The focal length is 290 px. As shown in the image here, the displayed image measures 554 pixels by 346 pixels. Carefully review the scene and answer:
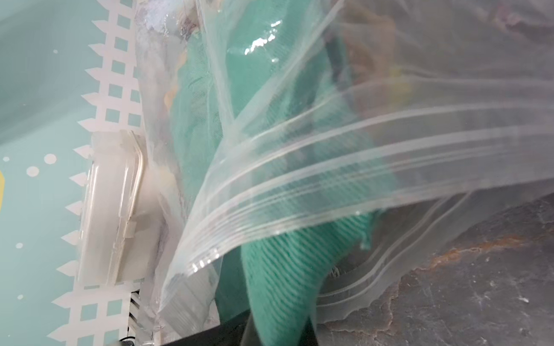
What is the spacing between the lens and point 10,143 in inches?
22.95

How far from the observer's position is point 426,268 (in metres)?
0.199

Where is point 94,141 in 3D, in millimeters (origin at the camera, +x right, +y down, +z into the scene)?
(-338, -56, 532)

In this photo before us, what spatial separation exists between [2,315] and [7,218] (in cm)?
16.8

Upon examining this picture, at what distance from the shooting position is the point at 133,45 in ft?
2.464

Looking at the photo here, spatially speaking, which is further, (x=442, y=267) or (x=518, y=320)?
(x=442, y=267)

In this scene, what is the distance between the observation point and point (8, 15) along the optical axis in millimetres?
590

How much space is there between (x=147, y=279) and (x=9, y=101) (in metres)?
0.443

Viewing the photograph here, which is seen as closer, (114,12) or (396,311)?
(396,311)

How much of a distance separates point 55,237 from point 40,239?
24 mm

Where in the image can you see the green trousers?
(285, 275)

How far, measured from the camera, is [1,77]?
0.579m

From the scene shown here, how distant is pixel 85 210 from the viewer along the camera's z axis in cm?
52.6

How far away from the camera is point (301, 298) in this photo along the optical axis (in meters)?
0.071

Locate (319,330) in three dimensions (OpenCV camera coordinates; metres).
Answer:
(0.038, 0.130, 0.264)

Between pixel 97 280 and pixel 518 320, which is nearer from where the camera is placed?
pixel 518 320

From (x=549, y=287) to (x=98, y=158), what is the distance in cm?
55.9

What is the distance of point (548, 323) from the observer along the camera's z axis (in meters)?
0.151
